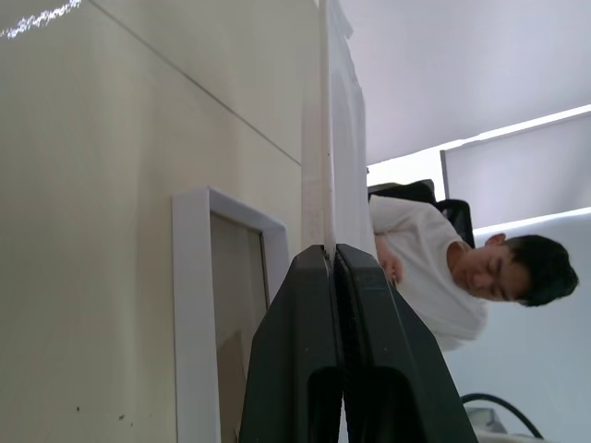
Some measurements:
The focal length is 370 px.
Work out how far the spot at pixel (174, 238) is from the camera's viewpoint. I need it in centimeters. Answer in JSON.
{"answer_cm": 23.4}
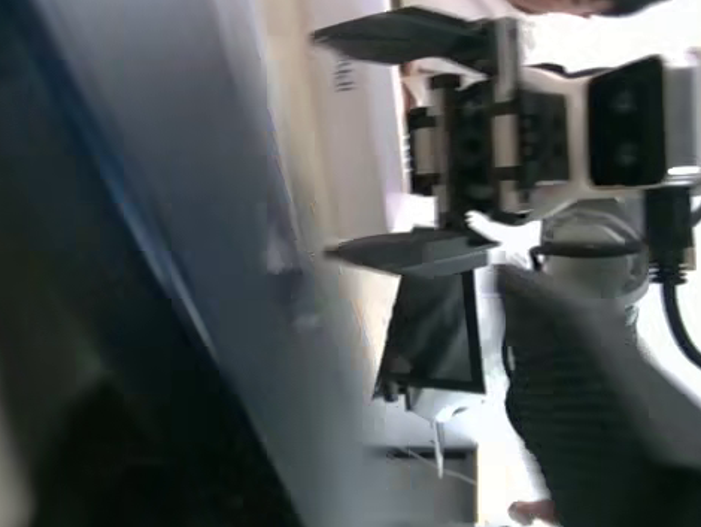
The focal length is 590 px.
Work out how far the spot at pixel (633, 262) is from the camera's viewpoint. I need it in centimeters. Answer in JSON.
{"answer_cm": 32.3}
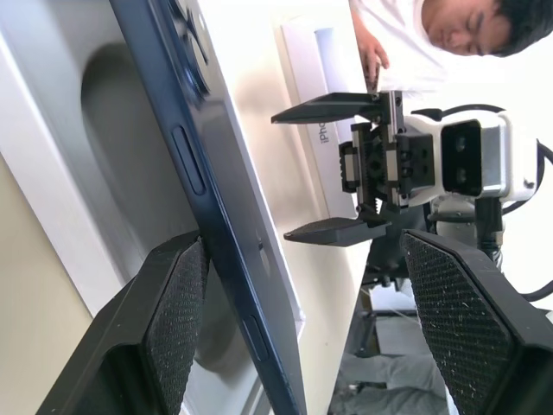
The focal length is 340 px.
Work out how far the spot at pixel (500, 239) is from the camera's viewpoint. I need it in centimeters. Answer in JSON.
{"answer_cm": 19.6}
